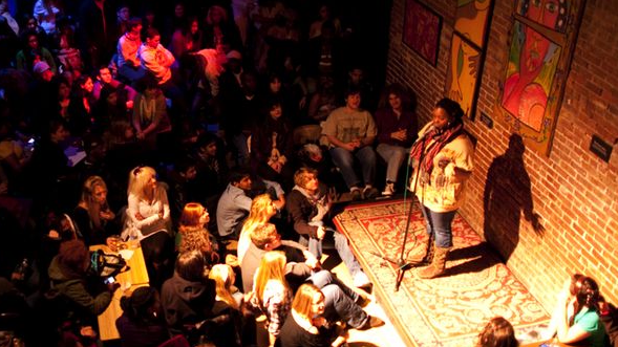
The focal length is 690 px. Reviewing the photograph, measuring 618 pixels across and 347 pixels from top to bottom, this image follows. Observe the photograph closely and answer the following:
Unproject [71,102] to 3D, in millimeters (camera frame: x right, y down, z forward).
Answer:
(-2847, -857, 8271)

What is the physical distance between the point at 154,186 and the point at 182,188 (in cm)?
55

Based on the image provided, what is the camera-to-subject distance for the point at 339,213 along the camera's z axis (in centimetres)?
762

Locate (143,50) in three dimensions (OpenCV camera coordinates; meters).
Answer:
(-2.18, -1.62, 9.07)

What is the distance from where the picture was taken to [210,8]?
31.8 feet

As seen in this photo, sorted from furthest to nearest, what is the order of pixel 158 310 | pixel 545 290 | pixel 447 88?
pixel 447 88
pixel 545 290
pixel 158 310

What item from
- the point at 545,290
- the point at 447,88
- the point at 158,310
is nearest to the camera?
the point at 158,310

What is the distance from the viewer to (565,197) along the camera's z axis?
5952 millimetres

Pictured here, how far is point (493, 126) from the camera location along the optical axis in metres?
6.83

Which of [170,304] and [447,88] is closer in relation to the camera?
[170,304]

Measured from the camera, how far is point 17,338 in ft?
16.7

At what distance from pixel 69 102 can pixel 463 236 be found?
4.87 metres

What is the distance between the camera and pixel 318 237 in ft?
22.6

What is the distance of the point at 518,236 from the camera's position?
6.69 m

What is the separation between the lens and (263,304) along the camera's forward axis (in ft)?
19.2

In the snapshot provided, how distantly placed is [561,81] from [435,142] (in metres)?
1.15

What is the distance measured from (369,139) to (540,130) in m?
2.33

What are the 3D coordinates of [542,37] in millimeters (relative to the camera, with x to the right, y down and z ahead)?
(2003, -1168, 5892)

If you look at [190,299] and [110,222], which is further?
[110,222]

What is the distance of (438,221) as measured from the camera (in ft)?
20.7

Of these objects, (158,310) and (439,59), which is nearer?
(158,310)

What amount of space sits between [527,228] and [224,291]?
2901mm

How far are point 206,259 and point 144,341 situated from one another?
132cm
